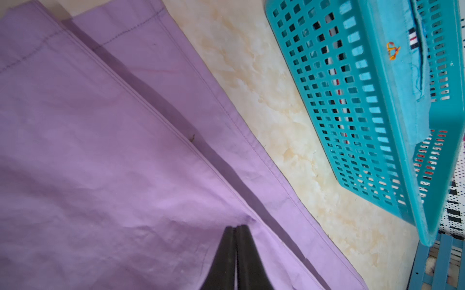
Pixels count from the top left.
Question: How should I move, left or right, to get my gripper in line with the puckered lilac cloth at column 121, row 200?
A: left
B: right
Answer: A

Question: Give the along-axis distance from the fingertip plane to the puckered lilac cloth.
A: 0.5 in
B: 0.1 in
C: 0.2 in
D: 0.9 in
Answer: D

